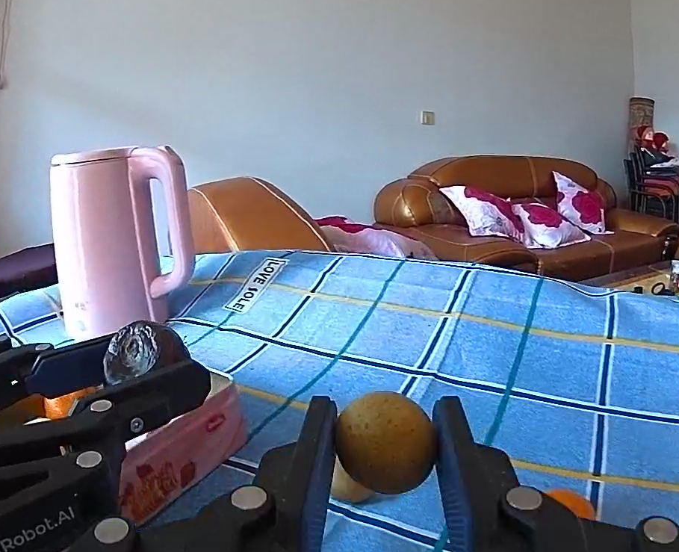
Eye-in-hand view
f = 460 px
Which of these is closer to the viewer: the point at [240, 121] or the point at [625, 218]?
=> the point at [240, 121]
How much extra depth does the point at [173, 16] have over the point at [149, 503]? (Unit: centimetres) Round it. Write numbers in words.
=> one hundred eighty centimetres
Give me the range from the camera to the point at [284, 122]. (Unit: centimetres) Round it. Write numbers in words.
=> two hundred forty-three centimetres
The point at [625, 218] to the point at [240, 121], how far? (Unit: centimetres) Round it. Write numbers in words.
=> two hundred seventy centimetres
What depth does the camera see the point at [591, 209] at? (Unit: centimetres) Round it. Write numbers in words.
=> two hundred seventy-five centimetres
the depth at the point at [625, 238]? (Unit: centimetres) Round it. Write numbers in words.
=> two hundred fifty-seven centimetres
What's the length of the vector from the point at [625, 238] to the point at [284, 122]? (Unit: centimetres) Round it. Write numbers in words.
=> two hundred twenty-five centimetres
